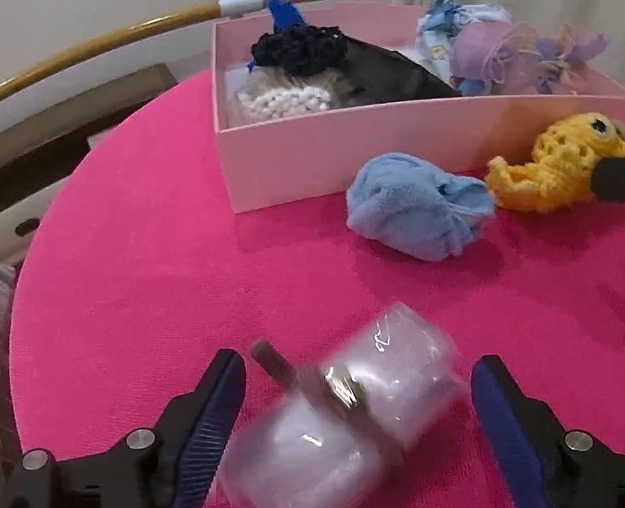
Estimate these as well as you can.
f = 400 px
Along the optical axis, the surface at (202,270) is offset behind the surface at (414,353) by 6cm.
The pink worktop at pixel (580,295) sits 15cm from the camera.
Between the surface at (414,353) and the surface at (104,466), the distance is 9cm.
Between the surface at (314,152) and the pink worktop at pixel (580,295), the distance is 14cm.
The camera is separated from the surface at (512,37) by 21cm.
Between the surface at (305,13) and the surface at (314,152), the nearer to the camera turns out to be the surface at (314,152).
